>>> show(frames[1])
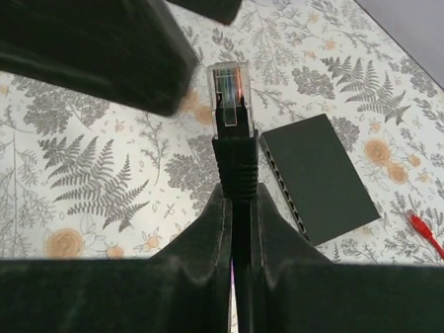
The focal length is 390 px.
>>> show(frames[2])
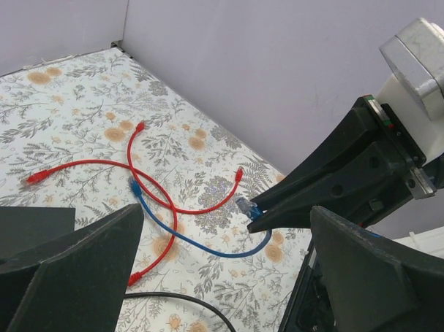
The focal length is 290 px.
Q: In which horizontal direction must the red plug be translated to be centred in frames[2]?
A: right
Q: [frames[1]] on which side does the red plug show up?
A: right
